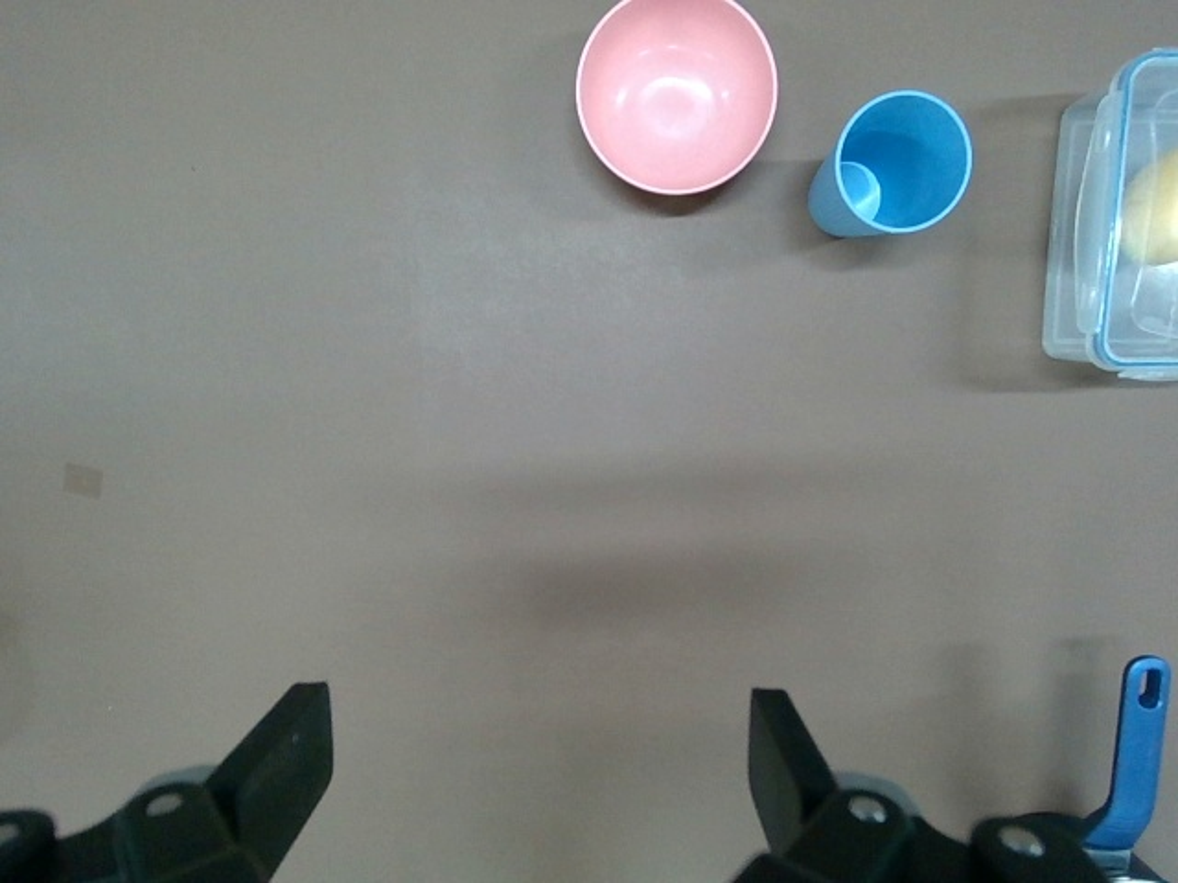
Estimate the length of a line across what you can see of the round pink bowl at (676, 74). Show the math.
Real size ≈ 13.5 cm
Edges: (577, 97), (775, 97)
Size in pixels = 775 - 577 = 198 px
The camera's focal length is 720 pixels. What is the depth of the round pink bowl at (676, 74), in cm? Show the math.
Depth = focal length · real size / size in pixels = 720 · 13.5 / 198 = 49.1 cm
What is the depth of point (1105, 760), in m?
0.591
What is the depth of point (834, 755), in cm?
59.2
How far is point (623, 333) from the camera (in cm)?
55.0
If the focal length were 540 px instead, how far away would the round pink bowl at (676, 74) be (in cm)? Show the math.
Depth = focal length · real size / size in pixels = 540 · 13.5 / 198 = 36.8 cm
